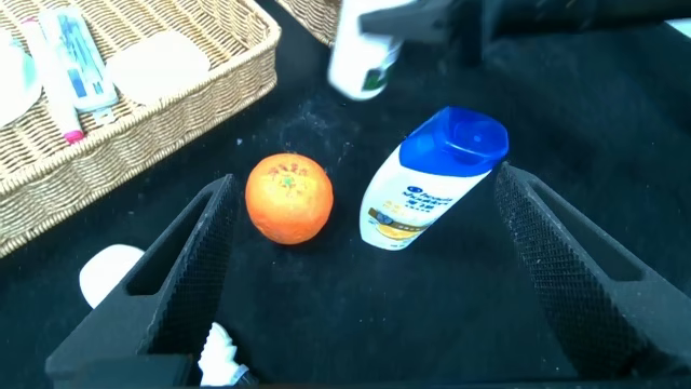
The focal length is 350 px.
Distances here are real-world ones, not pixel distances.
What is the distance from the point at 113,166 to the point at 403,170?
24.2cm

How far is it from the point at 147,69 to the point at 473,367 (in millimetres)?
406

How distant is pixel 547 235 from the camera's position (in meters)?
0.09

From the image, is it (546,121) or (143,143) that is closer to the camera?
(143,143)

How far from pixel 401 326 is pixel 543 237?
0.752 ft

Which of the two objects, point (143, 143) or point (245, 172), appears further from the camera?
point (245, 172)

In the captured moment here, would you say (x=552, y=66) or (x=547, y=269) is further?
(x=552, y=66)

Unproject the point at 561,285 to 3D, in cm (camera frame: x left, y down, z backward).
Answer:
(-5.6, 2.3, -8.7)

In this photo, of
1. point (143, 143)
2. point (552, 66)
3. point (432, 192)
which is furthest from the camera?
point (552, 66)

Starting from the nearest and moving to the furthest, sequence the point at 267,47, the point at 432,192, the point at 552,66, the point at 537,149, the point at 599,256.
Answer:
the point at 599,256
the point at 432,192
the point at 267,47
the point at 537,149
the point at 552,66

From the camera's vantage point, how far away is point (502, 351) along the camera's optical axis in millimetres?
303

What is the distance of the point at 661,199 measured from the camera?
1.355 feet

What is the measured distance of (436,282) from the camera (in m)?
0.32

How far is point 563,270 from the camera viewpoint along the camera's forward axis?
0.09 m

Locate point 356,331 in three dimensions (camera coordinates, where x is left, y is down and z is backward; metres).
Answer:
(-0.015, 0.116, -0.291)

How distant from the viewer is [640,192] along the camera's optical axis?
0.41 meters

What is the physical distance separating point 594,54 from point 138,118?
61.3cm

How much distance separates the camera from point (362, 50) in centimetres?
29.1

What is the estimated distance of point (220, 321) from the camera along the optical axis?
10.94 inches

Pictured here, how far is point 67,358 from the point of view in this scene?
0.06m

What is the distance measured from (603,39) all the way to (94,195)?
711 mm

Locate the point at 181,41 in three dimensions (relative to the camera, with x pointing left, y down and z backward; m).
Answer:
(0.163, -0.157, -0.361)

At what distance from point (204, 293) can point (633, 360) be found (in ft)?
0.31
